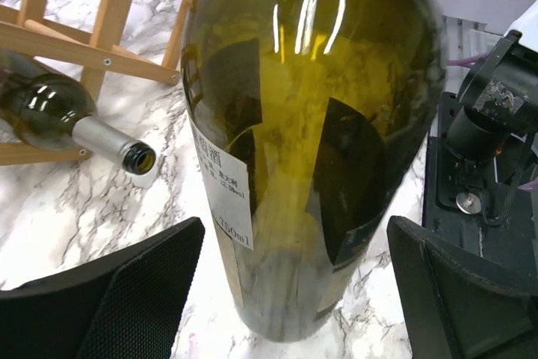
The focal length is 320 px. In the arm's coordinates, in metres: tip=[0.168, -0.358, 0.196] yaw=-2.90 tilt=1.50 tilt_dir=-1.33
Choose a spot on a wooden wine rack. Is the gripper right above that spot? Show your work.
Wooden wine rack: at (26, 34)
Spot straight below the gripper: (294, 224)
Offset right in the picture ~ -0.223 m
Offset up in the picture ~ 0.183 m
Picture right, in the arm's axes = (cos(yaw), sin(yaw)) = (cos(-2.90), sin(-2.90)) = (-0.971, -0.239)
Picture up, in the arm's axes = (-sin(yaw), cos(yaw)) = (0.239, -0.971)
Move = offset right * picture right + offset up * picture up = -0.223 * (-0.971, -0.239) + 0.183 * (0.239, -0.971) = (0.260, -0.124) m
New position = tip + move = (0.168, -0.358) + (0.260, -0.124) = (0.428, -0.482) m
Distance to move = sqrt(0.260**2 + (-0.124)**2) = 0.288 m
Lined up (within 0.02 m)? 0.288 >= 0.02, so no
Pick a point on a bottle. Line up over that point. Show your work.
Bottle: at (42, 102)
Spot straight below the gripper: (294, 224)
Offset right in the picture ~ -0.221 m
Offset up in the picture ~ 0.149 m
Picture right, in the arm's axes = (cos(yaw), sin(yaw)) = (cos(-2.90), sin(-2.90)) = (-0.971, -0.239)
Picture up, in the arm's axes = (-sin(yaw), cos(yaw)) = (0.239, -0.971)
Move = offset right * picture right + offset up * picture up = -0.221 * (-0.971, -0.239) + 0.149 * (0.239, -0.971) = (0.250, -0.092) m
New position = tip + move = (0.168, -0.358) + (0.250, -0.092) = (0.418, -0.450) m
Distance to move = sqrt(0.250**2 + (-0.092)**2) = 0.266 m
Already lined up (within 0.02 m)? 0.266 >= 0.02, so no
